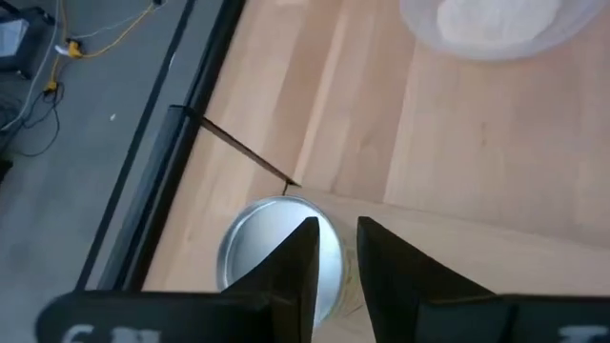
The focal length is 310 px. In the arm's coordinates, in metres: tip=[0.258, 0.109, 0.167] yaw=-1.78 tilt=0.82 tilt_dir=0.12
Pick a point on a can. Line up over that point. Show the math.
Can: pixel (272, 217)
Spot straight below the gripper: (389, 276)
Gap right in the picture ≈ -0.042 m
Gap up in the picture ≈ 0.018 m
Picture right, in the arm's axes = (cos(yaw), sin(yaw)) = (cos(-1.78), sin(-1.78)) = (-0.208, -0.978)
Picture up, in the arm's axes = (-sin(yaw), cos(yaw)) = (0.978, -0.208)
Move = gap right · picture right + gap up · picture up = -0.042 · (-0.208, -0.978) + 0.018 · (0.978, -0.208) = (0.026, 0.037) m
Goal = tip + move = (0.258, 0.109) + (0.026, 0.037) = (0.284, 0.146) m
Length of the move = √(0.026² + 0.037²) = 0.045 m
Lined up to begin with (within 0.02 m)? 0.045 ≥ 0.02, so no
